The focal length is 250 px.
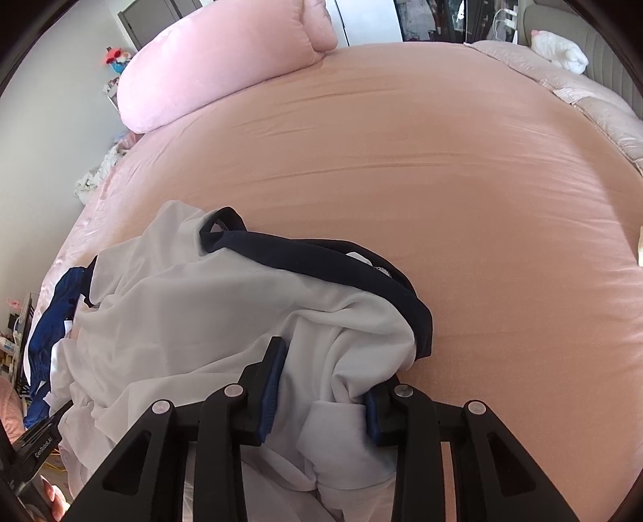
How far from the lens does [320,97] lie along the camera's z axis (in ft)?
1.14

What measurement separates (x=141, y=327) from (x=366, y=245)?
0.17m

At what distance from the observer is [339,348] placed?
9.8 centimetres

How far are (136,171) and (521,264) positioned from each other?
77.9cm

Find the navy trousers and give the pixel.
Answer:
(52,321)

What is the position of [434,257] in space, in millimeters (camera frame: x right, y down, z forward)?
(71, -14, 146)

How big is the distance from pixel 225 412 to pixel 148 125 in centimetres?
107.5

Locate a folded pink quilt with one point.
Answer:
(225, 60)

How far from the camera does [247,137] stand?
32.7 centimetres

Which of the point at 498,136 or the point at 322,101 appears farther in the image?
the point at 322,101

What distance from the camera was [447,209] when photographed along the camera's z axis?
0.533 feet

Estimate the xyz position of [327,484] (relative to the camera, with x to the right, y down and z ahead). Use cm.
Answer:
(0.2, 8.4, 7.6)

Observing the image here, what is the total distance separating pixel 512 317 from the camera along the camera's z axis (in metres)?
0.11

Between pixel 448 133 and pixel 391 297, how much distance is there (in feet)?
0.74

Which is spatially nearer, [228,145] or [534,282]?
[534,282]

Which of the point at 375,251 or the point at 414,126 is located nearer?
the point at 375,251

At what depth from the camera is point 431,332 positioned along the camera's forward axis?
104mm

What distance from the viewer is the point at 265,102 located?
0.41 metres

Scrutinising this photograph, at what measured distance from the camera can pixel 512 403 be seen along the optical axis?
0.294ft
